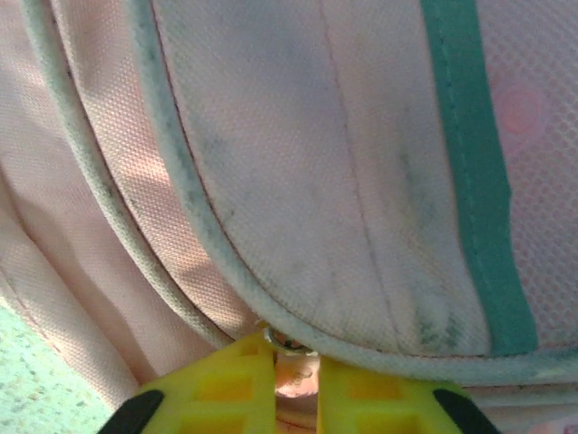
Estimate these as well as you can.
Point (4, 183) is how far from the camera, in inches? Digits only.
4.0
Under 1.6 in from the camera, point (284, 37)? (Y/N)
N.
What's the depth of point (83, 353) in this frame, in inches? Digits only.
4.0
